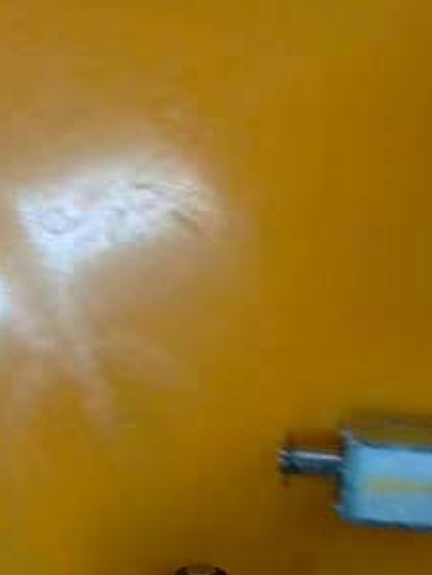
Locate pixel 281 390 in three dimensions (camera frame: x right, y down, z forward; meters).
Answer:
(0.009, 0.014, 0.104)

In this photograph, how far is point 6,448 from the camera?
10.8 centimetres

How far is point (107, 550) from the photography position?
110 mm

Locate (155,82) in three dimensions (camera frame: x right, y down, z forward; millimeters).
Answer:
(-8, -27, 99)

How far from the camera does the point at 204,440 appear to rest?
10.6 centimetres

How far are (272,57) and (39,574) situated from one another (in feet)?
0.26

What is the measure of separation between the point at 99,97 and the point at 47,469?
2.06 inches

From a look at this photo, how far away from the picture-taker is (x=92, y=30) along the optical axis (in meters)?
0.10

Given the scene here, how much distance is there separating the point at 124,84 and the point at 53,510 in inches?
2.38

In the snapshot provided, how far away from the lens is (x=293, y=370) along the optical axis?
0.10 meters

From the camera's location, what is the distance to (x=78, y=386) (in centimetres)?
10.6

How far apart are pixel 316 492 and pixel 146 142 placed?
53 millimetres

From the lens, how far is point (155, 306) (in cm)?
10.3

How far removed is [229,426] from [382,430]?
0.068ft

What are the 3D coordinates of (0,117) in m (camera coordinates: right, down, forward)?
(-0.029, -0.023, 0.101)

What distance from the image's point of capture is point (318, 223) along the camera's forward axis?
0.327 feet

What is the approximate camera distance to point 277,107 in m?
0.10
